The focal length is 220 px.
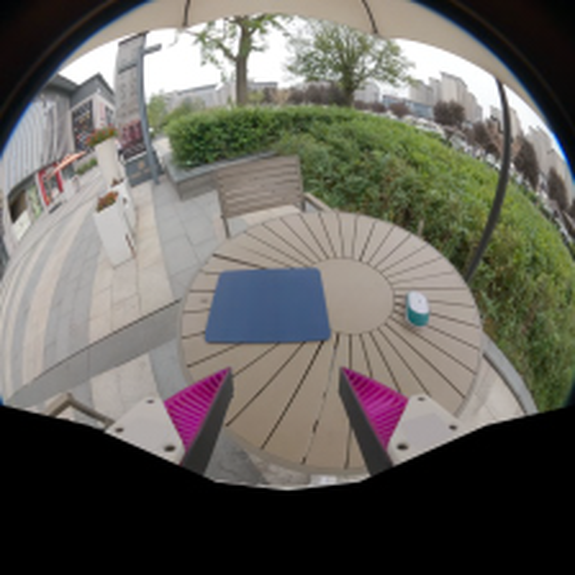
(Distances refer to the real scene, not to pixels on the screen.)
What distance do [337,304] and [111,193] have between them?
2392 millimetres

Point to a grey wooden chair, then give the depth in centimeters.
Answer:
(260,186), 111.7 centimeters

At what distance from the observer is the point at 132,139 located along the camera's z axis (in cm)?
296.7

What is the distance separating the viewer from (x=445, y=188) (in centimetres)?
145.4

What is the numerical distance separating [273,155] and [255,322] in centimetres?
324.4

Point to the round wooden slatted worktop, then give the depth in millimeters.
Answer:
(347, 322), 464 millimeters

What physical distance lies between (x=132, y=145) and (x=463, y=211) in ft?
17.959

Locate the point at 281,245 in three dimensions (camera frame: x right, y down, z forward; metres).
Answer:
(-0.020, -0.123, 0.660)

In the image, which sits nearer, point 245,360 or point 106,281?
point 245,360

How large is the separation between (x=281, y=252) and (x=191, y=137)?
2.989 meters

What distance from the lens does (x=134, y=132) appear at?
287.6cm

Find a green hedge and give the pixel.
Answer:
(386,150)

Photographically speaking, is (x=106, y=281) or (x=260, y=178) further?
(x=106, y=281)

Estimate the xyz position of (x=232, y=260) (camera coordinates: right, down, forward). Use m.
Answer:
(-0.156, -0.074, 0.618)

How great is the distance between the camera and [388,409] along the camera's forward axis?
9.6cm

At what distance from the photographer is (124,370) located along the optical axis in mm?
1070

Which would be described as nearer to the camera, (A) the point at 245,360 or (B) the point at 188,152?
(A) the point at 245,360

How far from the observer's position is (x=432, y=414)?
7.7 centimetres

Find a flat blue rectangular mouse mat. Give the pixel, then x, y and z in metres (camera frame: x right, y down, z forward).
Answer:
(268,306), at (-0.043, 0.044, 0.494)

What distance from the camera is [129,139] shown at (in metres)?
2.933

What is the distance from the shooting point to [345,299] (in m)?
0.509
